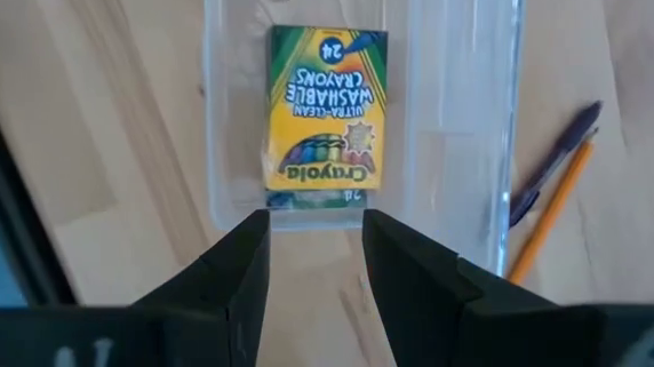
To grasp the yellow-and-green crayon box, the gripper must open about 73 mm.
